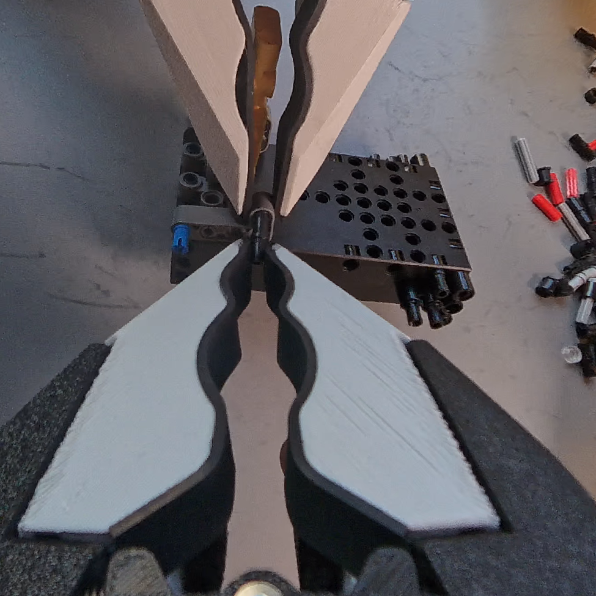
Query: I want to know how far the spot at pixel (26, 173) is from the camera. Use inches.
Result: 7.3in.
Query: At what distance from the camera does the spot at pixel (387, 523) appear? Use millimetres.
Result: 66mm.
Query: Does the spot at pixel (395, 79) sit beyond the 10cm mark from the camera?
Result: Yes.
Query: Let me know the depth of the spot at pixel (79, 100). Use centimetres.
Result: 19.9cm.
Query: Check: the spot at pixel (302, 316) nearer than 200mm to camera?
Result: Yes.
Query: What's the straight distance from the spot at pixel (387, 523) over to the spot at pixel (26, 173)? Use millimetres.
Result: 187mm.
